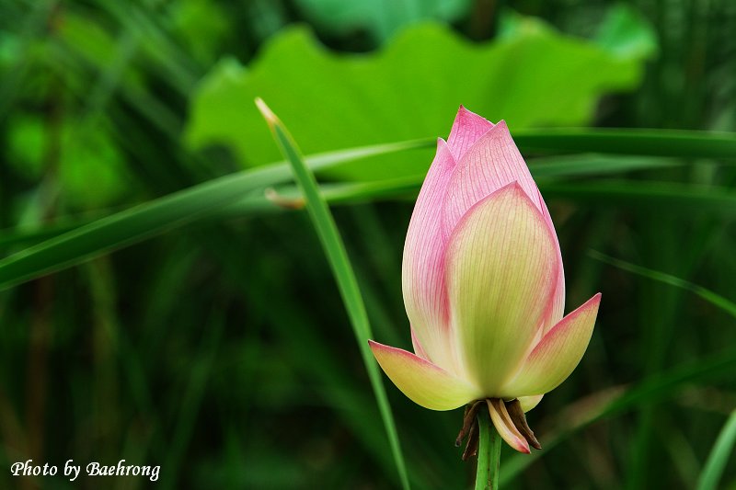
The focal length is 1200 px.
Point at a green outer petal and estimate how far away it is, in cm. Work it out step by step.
Location: (500, 283)
Opposite edges: (488, 395), (511, 184)
Apparent size = sqrt((511 - 488)^2 + (395 - 184)^2) = 212 px
Real size ≈ 7.3 cm
Distance = focal length * real size / apparent size = 1200 * 7.3 / 212 = 41.3 cm
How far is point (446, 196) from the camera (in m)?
0.433
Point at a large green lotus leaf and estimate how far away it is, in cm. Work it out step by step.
Location: (399, 94)
Opposite edges: (193, 112), (638, 68)
Apparent size = sqrt((638 - 193)^2 + (112 - 68)^2) = 447 px
Real size ≈ 43.7 cm
Distance = focal length * real size / apparent size = 1200 * 43.7 / 447 = 117.3 cm
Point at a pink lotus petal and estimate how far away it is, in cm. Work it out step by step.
Location: (430, 266)
Opposite edges: (430, 358), (437, 141)
Apparent size = sqrt((437 - 430)^2 + (358 - 141)^2) = 217 px
Real size ≈ 7.8 cm
Distance = focal length * real size / apparent size = 1200 * 7.8 / 217 = 43.1 cm
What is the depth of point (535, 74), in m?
1.171
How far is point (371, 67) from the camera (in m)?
1.150
